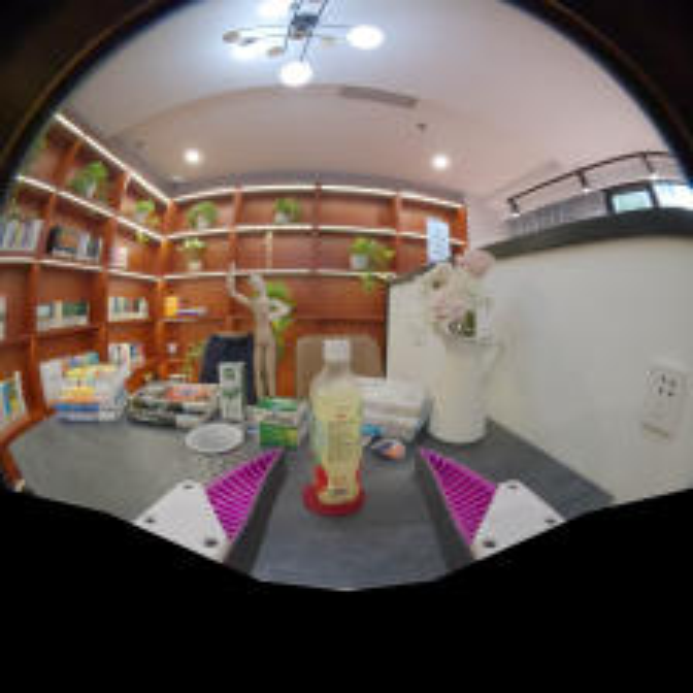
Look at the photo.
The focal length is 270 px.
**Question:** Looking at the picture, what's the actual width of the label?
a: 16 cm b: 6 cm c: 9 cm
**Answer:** b

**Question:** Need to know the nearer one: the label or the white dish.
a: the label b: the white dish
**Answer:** a

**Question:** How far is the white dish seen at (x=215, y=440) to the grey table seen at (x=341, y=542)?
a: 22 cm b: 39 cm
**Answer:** a

